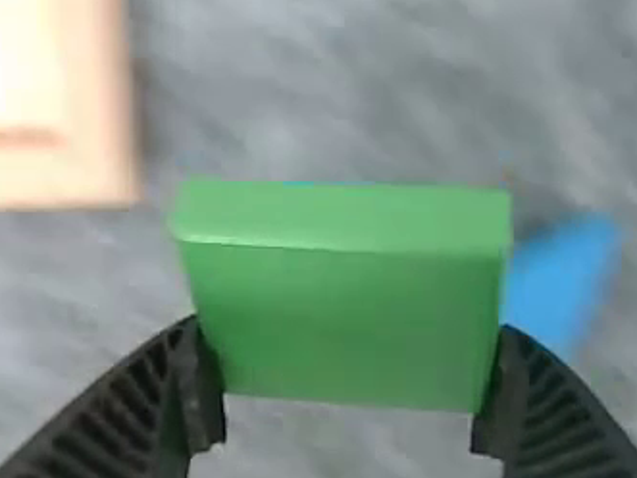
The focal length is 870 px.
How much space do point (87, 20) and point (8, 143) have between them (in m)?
0.025

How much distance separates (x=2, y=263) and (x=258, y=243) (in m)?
0.070

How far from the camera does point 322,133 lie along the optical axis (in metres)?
0.158

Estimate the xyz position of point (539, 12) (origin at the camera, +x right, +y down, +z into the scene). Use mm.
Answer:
(40, -41, 159)

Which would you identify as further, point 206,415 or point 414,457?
point 414,457

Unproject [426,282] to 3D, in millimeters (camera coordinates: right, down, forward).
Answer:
(13, 5, 105)

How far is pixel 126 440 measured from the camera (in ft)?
0.335

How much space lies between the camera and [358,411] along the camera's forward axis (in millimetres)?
173

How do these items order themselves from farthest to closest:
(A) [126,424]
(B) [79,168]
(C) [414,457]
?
(C) [414,457], (B) [79,168], (A) [126,424]

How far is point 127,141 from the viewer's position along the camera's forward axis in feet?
0.499

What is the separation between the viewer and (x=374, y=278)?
0.106 metres

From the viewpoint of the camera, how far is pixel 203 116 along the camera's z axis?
0.504ft

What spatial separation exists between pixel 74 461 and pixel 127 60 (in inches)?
3.01

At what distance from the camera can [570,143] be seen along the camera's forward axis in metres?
0.167

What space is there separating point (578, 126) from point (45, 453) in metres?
0.114

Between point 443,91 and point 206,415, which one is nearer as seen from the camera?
point 206,415

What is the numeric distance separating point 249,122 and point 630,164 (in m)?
0.074

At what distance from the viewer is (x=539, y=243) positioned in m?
0.166

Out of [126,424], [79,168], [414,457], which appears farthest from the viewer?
[414,457]

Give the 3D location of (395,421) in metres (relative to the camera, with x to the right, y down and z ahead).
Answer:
(0.015, 0.036, 0.175)

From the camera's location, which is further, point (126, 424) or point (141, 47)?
point (141, 47)

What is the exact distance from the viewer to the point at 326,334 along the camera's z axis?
116mm
